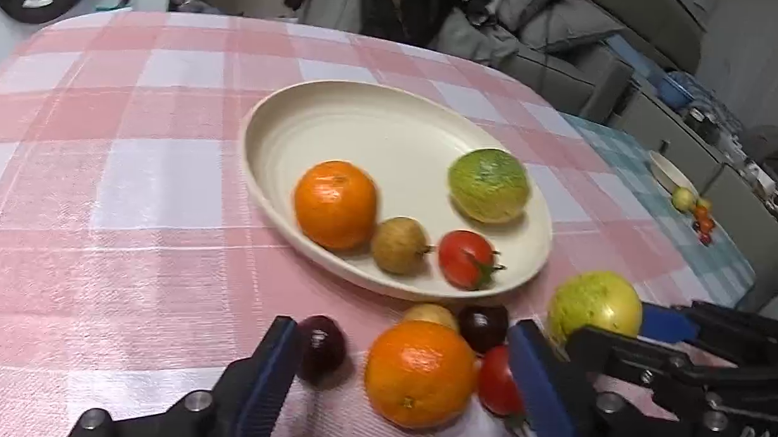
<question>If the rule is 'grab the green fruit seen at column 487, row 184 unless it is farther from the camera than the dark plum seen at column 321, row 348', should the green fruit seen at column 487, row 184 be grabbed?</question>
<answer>no</answer>
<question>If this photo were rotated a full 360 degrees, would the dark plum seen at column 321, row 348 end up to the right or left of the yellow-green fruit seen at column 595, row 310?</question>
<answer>left</answer>
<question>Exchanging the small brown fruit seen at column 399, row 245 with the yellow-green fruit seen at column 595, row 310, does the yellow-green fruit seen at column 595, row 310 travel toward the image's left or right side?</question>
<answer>left</answer>
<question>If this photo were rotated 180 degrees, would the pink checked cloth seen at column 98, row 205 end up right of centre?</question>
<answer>yes</answer>
